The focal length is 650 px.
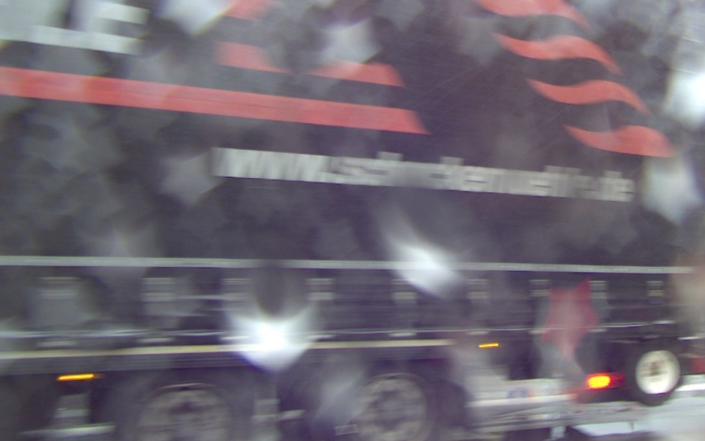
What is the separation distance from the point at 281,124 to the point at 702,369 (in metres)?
4.15

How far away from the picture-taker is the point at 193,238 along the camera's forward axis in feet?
12.9

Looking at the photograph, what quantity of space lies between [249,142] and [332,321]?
1.17 meters

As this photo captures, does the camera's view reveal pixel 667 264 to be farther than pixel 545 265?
Yes

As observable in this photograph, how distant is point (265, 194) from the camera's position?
407 centimetres

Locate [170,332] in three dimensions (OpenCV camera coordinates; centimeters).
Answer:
(-104, 62, 381)

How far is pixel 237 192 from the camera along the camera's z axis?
13.3 feet

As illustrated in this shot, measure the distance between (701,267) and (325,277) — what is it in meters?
3.15

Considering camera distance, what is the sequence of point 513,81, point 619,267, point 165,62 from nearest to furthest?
point 165,62
point 513,81
point 619,267

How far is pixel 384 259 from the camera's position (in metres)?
4.29

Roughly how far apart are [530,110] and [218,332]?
2.57 m

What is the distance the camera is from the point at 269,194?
400 cm

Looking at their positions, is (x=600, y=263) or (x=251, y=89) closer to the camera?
(x=251, y=89)

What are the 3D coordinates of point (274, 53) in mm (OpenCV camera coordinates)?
(-458, -953, 3962)

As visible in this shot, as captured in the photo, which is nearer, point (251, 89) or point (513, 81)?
point (251, 89)

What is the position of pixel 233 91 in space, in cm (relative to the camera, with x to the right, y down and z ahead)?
(-71, -74, 400)

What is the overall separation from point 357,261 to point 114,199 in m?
1.47

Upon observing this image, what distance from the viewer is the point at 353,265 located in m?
4.19

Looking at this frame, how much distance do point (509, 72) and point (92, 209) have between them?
2.77 meters

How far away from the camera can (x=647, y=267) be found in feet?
15.8

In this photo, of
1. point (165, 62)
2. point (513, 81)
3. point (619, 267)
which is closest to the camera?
point (165, 62)

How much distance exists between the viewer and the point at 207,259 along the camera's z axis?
3.97 metres

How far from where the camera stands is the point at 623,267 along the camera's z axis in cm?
480
